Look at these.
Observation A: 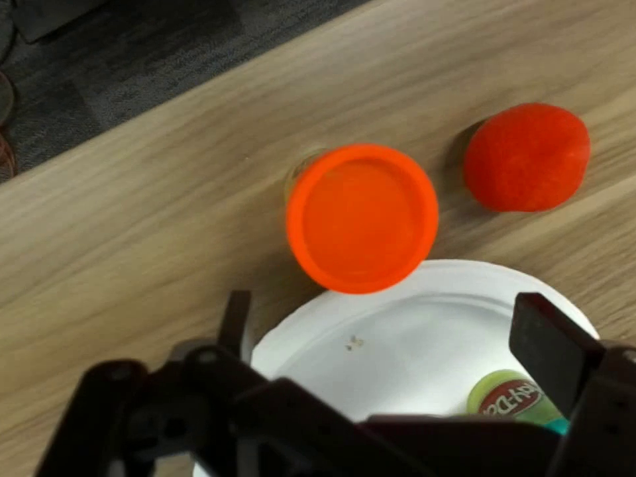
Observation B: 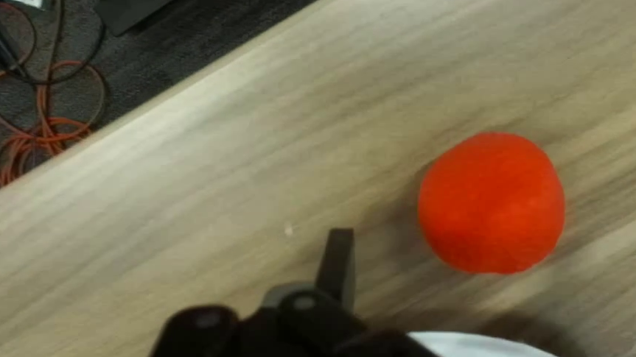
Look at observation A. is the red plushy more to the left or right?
right

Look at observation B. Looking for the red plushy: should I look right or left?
right

